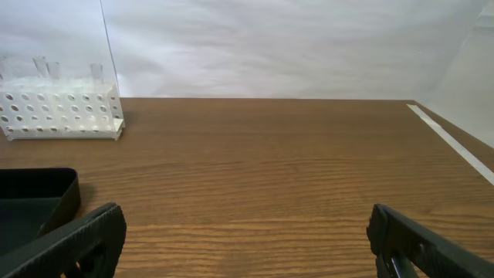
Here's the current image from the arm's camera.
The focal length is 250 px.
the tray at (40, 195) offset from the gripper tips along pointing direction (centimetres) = 17.1
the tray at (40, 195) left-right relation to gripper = left
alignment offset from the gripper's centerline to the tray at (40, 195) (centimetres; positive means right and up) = -26.6, -13.9
